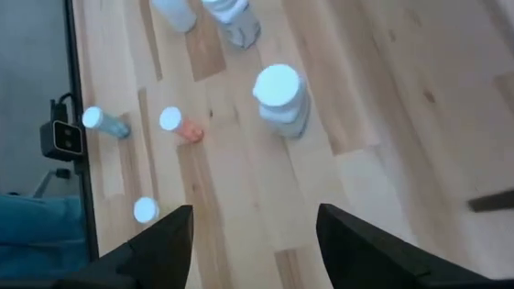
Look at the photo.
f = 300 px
If this photo were rotated 90 degrees counterclockwise, would the white-capped round bottle at column 181, row 13 end up below or above the white bottle at column 281, row 93? Answer: below
Copying the photo's arrangement of the white bottle at column 281, row 93 and the white-capped round bottle at column 181, row 13 onto a shelf, which side would the white-capped round bottle at column 181, row 13 occupy, right or left? Answer: left
Would it be correct to say the white bottle at column 281, row 93 sits farther from the lens than the white-capped round bottle at column 181, row 13? Answer: no
